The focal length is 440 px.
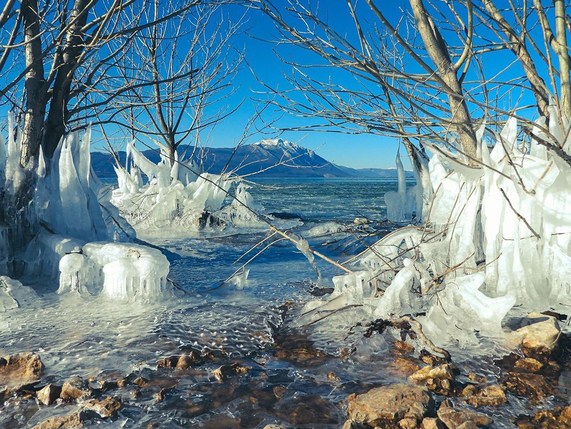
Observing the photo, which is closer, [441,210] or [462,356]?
[462,356]

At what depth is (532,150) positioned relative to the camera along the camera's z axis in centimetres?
290

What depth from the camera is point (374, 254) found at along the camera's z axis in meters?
4.37

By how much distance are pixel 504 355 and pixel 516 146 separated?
5.42 ft

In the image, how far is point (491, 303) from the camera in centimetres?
238

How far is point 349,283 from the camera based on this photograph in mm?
3106

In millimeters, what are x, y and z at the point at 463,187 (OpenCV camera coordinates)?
(1359, -204, 3296)

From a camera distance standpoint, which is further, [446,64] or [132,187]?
[132,187]

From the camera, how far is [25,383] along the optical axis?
2.10m

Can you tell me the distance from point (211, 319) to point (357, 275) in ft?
3.51

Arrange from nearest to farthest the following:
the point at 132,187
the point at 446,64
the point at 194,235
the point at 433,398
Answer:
the point at 433,398
the point at 446,64
the point at 194,235
the point at 132,187

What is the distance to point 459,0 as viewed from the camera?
3.13 metres

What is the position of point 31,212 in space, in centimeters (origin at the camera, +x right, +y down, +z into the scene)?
(-235, -2, 409)

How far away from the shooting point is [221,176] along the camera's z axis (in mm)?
7862

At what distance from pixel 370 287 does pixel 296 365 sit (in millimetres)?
1010

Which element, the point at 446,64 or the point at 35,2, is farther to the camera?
the point at 35,2

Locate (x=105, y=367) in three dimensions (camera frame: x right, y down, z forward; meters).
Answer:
(-0.93, 0.79, 2.29)

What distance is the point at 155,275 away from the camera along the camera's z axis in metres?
3.42

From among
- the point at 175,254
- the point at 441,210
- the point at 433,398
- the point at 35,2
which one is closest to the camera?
the point at 433,398

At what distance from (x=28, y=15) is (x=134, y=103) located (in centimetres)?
120

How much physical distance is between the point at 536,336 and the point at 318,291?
6.29 ft

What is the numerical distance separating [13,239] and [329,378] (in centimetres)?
324

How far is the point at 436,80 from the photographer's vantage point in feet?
8.64
